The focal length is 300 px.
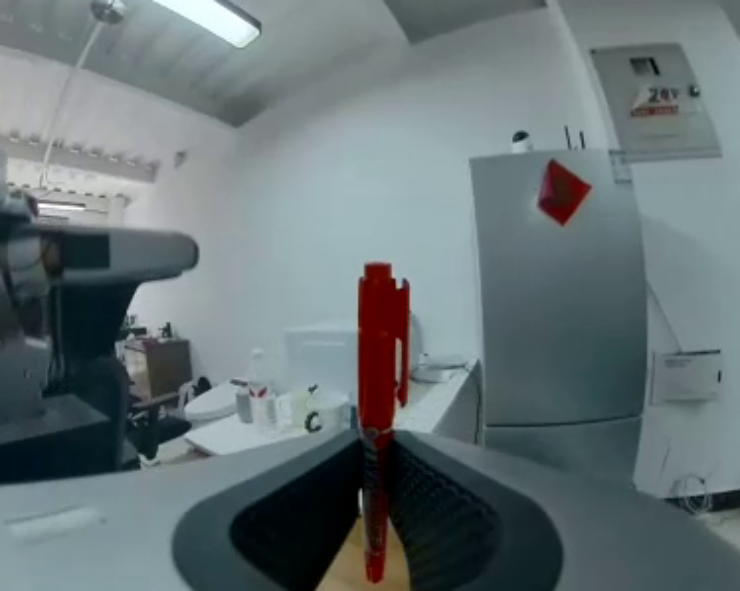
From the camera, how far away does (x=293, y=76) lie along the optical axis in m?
1.976

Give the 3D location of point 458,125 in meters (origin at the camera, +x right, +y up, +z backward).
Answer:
(0.460, 0.890, -1.397)

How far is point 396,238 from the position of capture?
1601 mm

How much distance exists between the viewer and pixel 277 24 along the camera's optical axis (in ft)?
4.774

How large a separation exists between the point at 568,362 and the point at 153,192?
448.8cm

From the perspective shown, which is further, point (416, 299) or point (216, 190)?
point (216, 190)

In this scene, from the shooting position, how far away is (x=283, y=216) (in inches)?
79.72

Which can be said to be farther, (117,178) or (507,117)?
(117,178)

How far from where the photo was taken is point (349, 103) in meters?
1.732

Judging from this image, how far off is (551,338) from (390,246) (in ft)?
3.374

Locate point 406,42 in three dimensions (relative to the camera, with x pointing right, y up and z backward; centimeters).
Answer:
(22.2, 156.5, -150.0)

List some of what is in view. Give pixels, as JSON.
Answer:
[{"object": "red marker", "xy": [378, 376]}]

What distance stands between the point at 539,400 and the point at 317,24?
2312 mm

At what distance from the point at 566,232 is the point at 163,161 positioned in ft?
13.627

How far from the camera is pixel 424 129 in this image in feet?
4.889

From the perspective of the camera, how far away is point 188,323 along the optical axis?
9.098 feet

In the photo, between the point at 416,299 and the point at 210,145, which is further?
the point at 210,145

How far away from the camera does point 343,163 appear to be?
176.1cm
